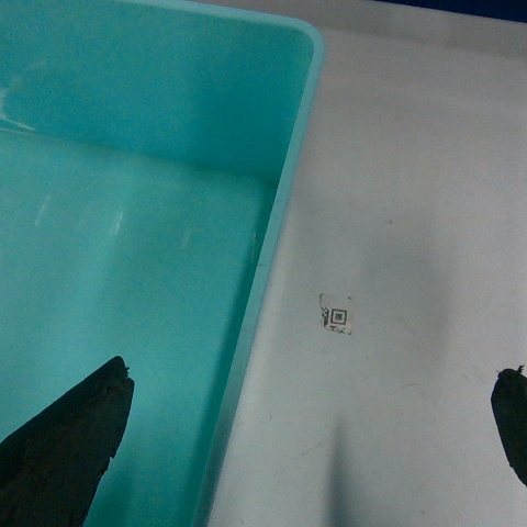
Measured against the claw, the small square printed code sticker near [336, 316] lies right.
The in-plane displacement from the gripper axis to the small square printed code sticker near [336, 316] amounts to 2.2 cm right and 5.9 cm down.
